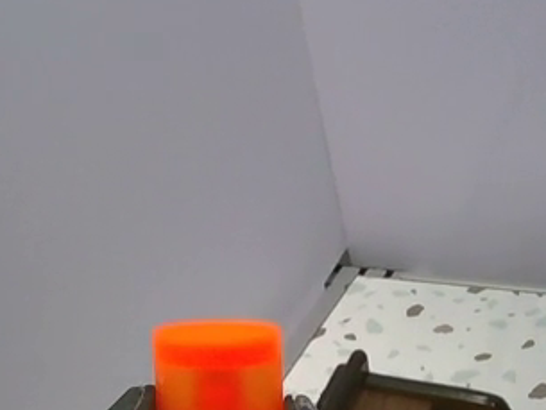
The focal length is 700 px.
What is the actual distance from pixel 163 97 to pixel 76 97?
0.084 meters

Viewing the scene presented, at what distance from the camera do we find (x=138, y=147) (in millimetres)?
489

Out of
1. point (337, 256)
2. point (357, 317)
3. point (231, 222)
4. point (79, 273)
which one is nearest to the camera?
point (79, 273)

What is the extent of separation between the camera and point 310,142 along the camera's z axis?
693mm

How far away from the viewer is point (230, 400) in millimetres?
133

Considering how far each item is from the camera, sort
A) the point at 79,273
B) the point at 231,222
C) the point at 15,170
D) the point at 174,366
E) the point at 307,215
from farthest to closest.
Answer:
the point at 307,215
the point at 231,222
the point at 79,273
the point at 15,170
the point at 174,366

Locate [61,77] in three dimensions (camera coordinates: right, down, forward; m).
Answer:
(-0.128, -0.076, 0.430)

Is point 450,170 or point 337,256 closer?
point 450,170

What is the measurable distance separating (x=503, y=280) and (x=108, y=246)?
0.410m

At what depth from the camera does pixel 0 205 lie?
39.2 centimetres

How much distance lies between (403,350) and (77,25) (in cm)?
35.8

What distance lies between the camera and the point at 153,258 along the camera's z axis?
1.648ft

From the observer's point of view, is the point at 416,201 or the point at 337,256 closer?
the point at 416,201

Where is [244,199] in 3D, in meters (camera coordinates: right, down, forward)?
(-0.025, -0.003, 0.600)

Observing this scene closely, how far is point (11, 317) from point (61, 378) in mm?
57

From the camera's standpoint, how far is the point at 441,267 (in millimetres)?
723

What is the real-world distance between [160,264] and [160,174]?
0.212 ft

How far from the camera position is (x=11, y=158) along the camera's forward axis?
1.308ft

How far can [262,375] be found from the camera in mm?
136

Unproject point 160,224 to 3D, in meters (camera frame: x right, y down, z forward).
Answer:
(-0.082, 0.015, 0.508)

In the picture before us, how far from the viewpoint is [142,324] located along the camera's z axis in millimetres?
493

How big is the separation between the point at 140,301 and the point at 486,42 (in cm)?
35.5

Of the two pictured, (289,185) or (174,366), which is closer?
(174,366)
